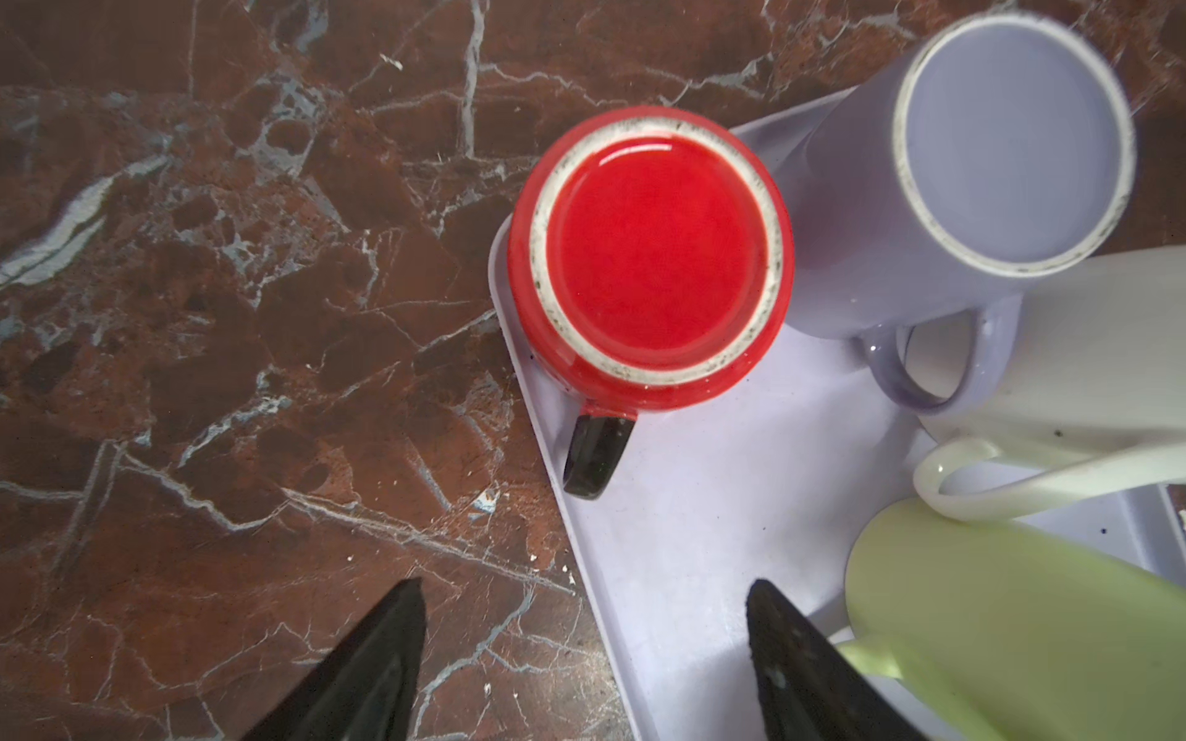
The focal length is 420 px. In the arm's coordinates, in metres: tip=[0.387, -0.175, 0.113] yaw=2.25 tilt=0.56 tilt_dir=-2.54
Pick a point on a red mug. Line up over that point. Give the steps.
Red mug: pixel (652, 248)
Going straight down, the gripper lands at: (576, 508)
Offset right in the image ≈ 0.019 m
Offset up in the image ≈ 0.084 m
Image right, in the arm's axes = (cos(yaw), sin(yaw)) = (cos(2.25), sin(2.25)) = (-0.628, 0.778)
Image up, in the arm's axes = (-sin(yaw), cos(yaw)) = (-0.778, -0.628)
Move = offset right × image right + offset up × image up = 0.019 × (-0.628, 0.778) + 0.084 × (-0.778, -0.628) = (-0.077, -0.038) m
Target = tip + move = (0.387, -0.175) + (-0.077, -0.038) = (0.310, -0.213) m
Distance to move = √((-0.077)² + (-0.038)²) = 0.086 m
Lined up to begin with (within 0.02 m)? 0.086 ≥ 0.02, so no
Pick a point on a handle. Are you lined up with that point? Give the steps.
Handle: pixel (994, 335)
Going straight down, the gripper lands at: (576, 508)
Offset right in the image ≈ 0.136 m
Offset up in the image ≈ 0.064 m
Image right, in the arm's axes = (cos(yaw), sin(yaw)) = (cos(2.25), sin(2.25)) = (-0.628, 0.778)
Image up, in the arm's axes = (-sin(yaw), cos(yaw)) = (-0.778, -0.628)
Move = offset right × image right + offset up × image up = 0.136 × (-0.628, 0.778) + 0.064 × (-0.778, -0.628) = (-0.135, 0.066) m
Target = tip + move = (0.387, -0.175) + (-0.135, 0.066) = (0.252, -0.109) m
Distance to move = √((-0.135)² + 0.066²) = 0.150 m
Lined up (within 0.02 m)? 0.150 ≥ 0.02, so no
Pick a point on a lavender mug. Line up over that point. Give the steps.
Lavender mug: pixel (957, 183)
Going straight down, the gripper lands at: (576, 508)
Offset right in the image ≈ 0.108 m
Offset up in the image ≈ 0.102 m
Image right, in the arm's axes = (cos(yaw), sin(yaw)) = (cos(2.25), sin(2.25)) = (-0.628, 0.778)
Image up, in the arm's axes = (-sin(yaw), cos(yaw)) = (-0.778, -0.628)
Move = offset right × image right + offset up × image up = 0.108 × (-0.628, 0.778) + 0.102 × (-0.778, -0.628) = (-0.147, 0.020) m
Target = tip + move = (0.387, -0.175) + (-0.147, 0.020) = (0.240, -0.155) m
Distance to move = √((-0.147)² + 0.020²) = 0.148 m
Lined up to begin with (within 0.02 m)? 0.148 ≥ 0.02, so no
